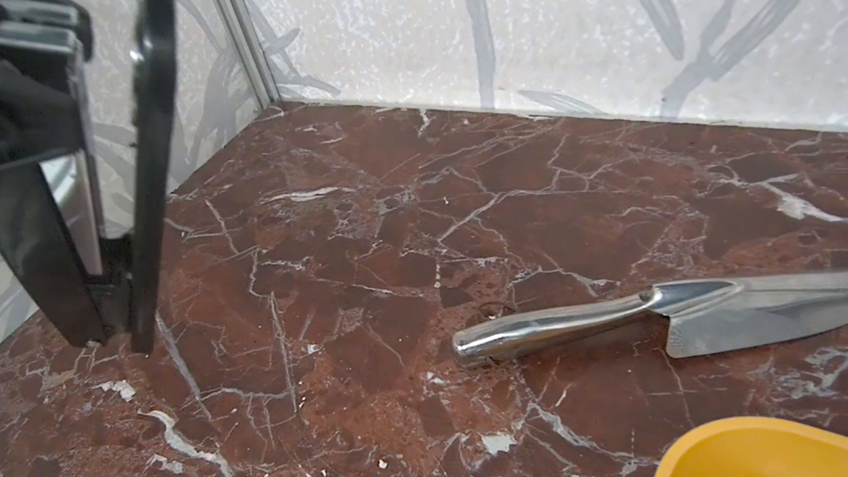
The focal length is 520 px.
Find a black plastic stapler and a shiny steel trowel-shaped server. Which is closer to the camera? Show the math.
Black plastic stapler: pixel (153, 164), depth ≈ 13.6 cm
Shiny steel trowel-shaped server: pixel (757, 313), depth ≈ 33.5 cm
Depths: 13.6 < 33.5
Closer: black plastic stapler
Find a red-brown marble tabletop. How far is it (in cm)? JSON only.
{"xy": [353, 284], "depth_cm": 48.9}
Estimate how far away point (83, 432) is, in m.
0.461
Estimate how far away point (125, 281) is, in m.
0.198
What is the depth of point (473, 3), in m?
0.597
